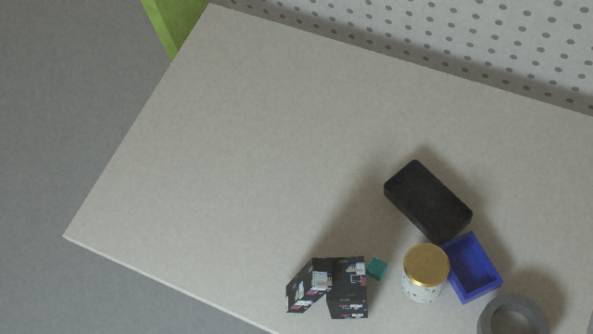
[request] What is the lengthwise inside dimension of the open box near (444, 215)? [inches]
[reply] 5.8 inches.
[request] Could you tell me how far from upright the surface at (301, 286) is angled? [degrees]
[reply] 22°.
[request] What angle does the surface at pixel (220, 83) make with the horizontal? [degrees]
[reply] 0°.
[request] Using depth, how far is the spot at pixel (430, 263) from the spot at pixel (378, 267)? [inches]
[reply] 4.7 inches.
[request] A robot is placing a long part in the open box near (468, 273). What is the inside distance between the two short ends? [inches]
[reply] 3.4 inches.
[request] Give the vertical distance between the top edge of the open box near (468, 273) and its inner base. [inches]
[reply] 1.1 inches.
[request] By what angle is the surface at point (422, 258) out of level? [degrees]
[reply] 0°.
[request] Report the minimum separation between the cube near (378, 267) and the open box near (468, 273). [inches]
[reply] 3.4 inches.
